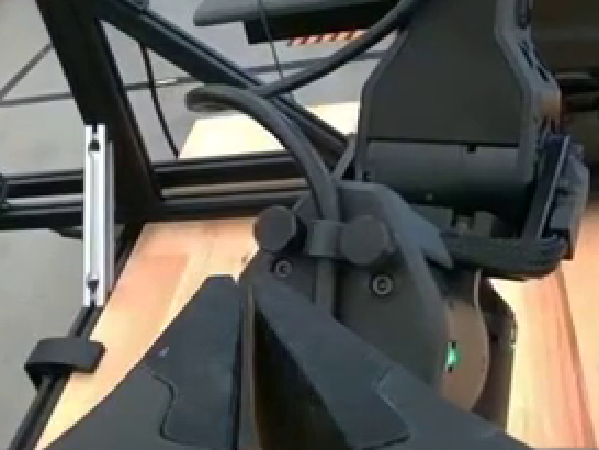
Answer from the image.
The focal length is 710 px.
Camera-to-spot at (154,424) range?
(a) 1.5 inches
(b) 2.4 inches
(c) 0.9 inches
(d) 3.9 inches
b
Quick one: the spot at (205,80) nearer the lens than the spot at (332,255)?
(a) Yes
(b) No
b
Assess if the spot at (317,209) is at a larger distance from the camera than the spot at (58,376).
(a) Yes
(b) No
b
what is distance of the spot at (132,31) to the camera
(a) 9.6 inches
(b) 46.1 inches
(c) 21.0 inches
c
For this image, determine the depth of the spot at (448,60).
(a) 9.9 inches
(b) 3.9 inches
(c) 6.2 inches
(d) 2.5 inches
a
